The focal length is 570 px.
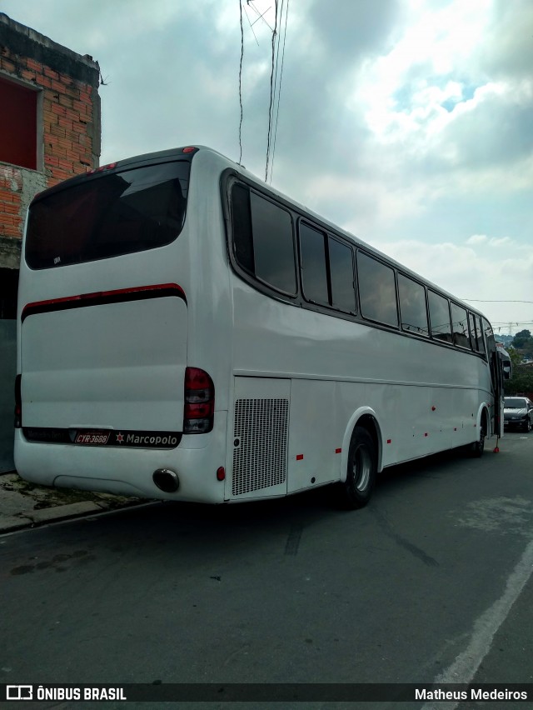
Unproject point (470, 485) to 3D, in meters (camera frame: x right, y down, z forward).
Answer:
(3.41, 2.17, 9.48)

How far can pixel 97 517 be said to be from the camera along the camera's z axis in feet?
22.1

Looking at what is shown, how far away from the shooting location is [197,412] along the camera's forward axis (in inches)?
183

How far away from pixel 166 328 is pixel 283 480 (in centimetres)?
188

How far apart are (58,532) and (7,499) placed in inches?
59.4

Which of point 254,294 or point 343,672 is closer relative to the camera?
point 343,672

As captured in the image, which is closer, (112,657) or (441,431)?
(112,657)

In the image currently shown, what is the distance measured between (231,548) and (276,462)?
953 mm

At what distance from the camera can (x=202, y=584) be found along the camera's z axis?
14.8ft

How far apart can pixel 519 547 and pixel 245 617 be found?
3227mm

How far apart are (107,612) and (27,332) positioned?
3053 millimetres

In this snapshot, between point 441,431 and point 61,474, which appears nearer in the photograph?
point 61,474

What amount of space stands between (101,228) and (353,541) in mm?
3979

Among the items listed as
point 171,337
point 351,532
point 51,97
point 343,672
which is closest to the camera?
point 343,672

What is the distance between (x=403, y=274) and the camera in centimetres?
916

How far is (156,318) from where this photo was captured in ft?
16.0

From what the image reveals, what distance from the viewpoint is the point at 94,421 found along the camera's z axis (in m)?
5.19

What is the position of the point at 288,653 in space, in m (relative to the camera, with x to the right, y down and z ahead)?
(0.13, 1.79, 3.41)

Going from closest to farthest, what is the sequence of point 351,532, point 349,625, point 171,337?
point 349,625 → point 171,337 → point 351,532

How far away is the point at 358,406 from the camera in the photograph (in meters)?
7.14

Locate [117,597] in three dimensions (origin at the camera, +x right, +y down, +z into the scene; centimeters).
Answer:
(-111, 180, 422)

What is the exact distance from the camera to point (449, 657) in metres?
3.41

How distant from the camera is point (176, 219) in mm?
4879
